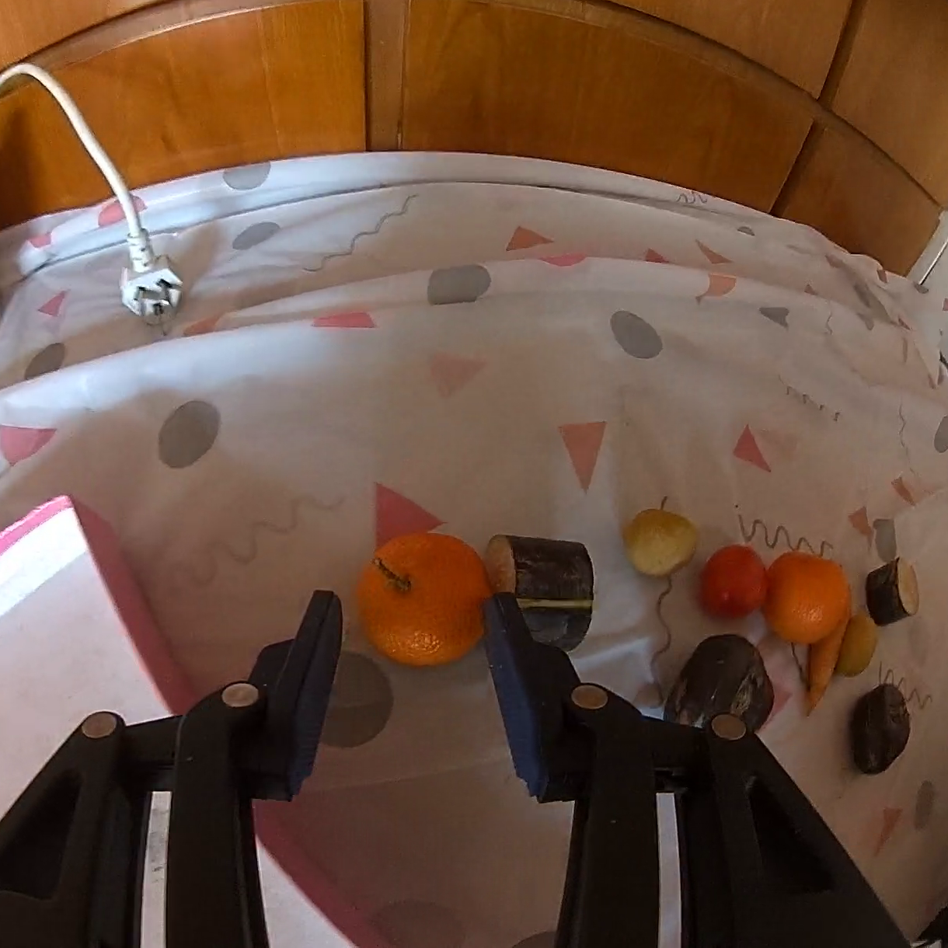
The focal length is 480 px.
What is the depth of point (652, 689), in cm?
14.1
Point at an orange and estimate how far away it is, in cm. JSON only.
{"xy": [423, 588], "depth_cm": 12.6}
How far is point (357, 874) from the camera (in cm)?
10.7
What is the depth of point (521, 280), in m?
0.21
